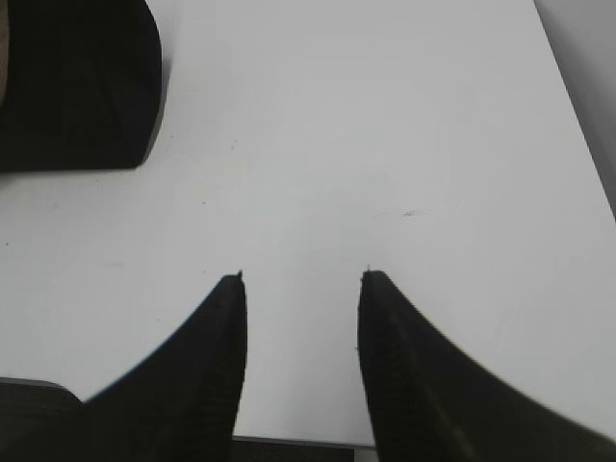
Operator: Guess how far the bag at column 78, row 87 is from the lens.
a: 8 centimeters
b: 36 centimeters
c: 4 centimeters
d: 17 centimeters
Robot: b
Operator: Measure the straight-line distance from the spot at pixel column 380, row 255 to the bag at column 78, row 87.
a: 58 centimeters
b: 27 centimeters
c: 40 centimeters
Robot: b
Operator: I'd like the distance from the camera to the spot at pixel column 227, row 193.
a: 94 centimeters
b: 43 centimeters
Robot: b
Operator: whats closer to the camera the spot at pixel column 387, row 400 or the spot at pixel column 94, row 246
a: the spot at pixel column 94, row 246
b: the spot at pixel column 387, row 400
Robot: b
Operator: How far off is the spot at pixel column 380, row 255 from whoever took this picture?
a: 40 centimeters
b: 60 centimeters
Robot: a
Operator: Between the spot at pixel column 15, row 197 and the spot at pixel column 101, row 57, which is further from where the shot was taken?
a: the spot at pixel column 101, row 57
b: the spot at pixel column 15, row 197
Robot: b
